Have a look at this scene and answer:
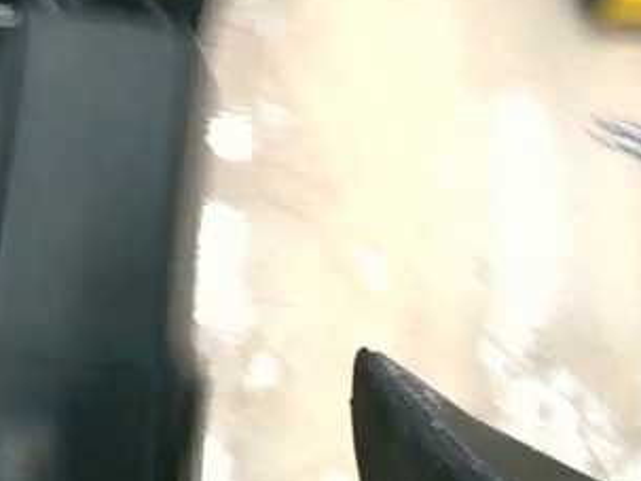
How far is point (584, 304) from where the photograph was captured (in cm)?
39.1

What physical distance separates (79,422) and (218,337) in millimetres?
332

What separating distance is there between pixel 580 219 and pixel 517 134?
50 millimetres

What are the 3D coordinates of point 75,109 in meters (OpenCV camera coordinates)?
(-0.023, -0.012, 0.076)

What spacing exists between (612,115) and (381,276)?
0.13 meters

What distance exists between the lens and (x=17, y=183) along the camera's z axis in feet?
0.24

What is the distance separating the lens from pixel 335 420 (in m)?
0.38

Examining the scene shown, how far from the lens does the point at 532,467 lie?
3.72 inches

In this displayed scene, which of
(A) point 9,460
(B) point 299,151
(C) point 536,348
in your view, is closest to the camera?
(A) point 9,460

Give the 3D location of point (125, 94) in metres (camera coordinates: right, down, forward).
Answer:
(-0.018, -0.014, 0.078)

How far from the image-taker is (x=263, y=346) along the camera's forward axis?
39.6cm

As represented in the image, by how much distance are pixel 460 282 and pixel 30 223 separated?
338 mm

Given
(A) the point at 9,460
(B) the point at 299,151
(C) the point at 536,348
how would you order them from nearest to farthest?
(A) the point at 9,460, (C) the point at 536,348, (B) the point at 299,151

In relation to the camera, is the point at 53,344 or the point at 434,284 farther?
the point at 434,284

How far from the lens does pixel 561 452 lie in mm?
372

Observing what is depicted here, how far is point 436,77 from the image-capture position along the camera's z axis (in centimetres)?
43.1

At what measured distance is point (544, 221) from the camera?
0.40 metres

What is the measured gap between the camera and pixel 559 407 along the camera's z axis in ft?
1.24

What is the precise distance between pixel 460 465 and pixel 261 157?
0.34 meters

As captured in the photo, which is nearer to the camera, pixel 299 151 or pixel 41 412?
pixel 41 412

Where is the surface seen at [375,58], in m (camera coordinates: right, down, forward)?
(0.027, -0.093, 0.437)

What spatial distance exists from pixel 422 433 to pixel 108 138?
0.182ft

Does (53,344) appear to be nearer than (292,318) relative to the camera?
Yes
